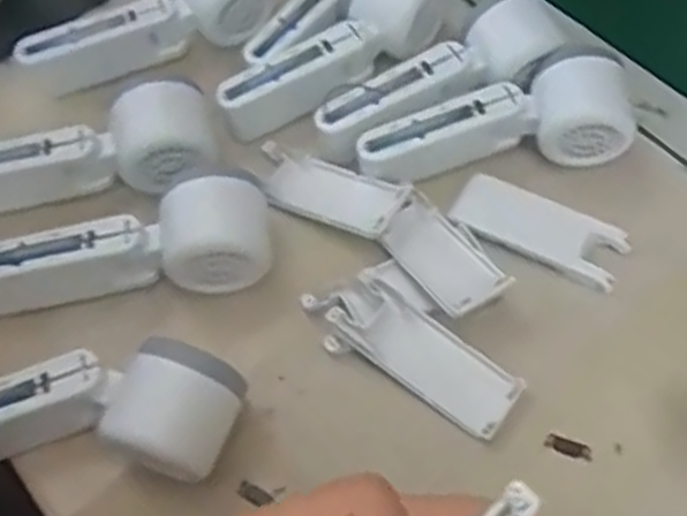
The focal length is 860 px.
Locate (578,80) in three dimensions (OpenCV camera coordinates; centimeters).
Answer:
(13.9, -10.6, 50.0)

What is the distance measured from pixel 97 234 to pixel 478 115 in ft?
0.744

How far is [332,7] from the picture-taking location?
0.559m

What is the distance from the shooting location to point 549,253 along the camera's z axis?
49.1cm

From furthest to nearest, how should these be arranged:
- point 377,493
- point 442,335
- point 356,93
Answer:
point 356,93
point 442,335
point 377,493

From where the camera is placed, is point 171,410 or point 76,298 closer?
point 171,410

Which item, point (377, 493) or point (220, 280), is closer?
point (377, 493)

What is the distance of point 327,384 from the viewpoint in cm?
46.8

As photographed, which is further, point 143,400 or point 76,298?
point 76,298

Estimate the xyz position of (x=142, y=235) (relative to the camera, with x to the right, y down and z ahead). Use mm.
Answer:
(-109, -13, 473)

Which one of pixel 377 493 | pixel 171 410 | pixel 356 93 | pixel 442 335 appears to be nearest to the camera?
pixel 377 493

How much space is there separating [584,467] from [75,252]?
29.1 cm

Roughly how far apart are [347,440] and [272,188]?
156 millimetres

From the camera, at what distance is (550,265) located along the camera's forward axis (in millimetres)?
489

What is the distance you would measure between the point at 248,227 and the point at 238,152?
104 millimetres

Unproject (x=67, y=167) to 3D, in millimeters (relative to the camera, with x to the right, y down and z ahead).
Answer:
(-163, -54, 515)

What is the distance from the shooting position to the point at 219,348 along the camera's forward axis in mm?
482

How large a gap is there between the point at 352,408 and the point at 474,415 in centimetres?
6.5

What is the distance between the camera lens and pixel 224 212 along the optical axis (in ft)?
1.493

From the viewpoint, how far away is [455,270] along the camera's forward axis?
1.533ft

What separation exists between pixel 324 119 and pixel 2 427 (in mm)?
241

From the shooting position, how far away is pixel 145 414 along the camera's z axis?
417mm

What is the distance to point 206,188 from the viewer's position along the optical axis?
461mm
